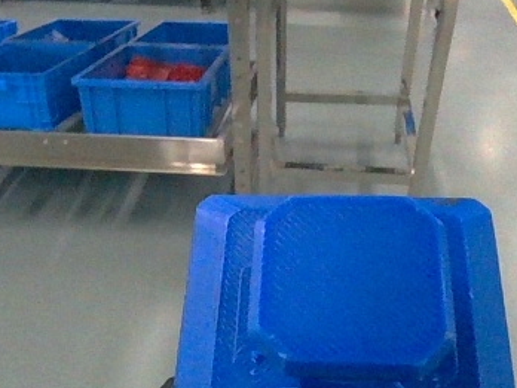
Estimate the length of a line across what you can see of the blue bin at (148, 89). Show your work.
Physical size ≈ 40.2 cm
Edge pixels: (77, 87), (221, 92)
Size in the image = √((221 - 77)² + (92 - 87)²) = 144 px
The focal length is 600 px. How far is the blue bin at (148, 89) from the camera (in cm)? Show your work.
Depth = focal length × physical size / size in the image = 600 × 40.2 / 144 = 167.5 cm
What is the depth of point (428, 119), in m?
1.707
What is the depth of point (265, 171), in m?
1.868
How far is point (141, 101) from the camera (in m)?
1.593
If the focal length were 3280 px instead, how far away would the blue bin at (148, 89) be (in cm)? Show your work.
Depth = focal length × physical size / size in the image = 3280 × 40.2 / 144 = 915.7 cm
